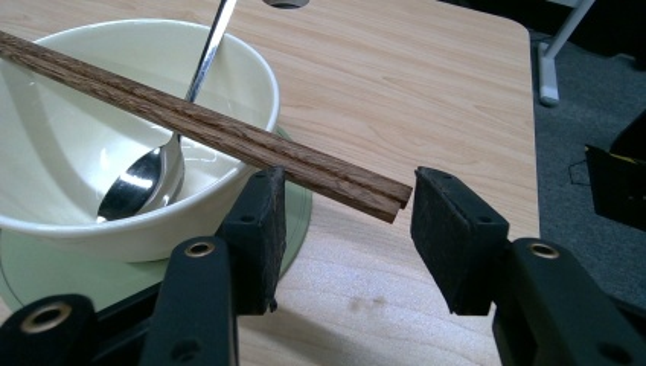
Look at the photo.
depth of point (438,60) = 297 mm.
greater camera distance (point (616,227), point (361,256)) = Point (616,227).
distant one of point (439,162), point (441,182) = Point (439,162).
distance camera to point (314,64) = 275 mm.
